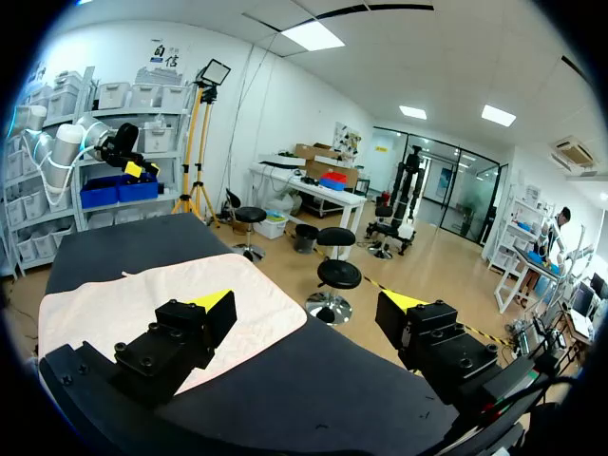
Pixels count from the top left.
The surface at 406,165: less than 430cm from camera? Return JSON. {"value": true}
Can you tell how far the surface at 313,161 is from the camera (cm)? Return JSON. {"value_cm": 284.2}
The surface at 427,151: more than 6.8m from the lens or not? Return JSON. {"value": false}
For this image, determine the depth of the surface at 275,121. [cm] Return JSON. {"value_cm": 246.7}
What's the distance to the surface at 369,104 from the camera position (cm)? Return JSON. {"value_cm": 348.5}
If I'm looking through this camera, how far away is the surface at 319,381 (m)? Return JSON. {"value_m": 0.272}
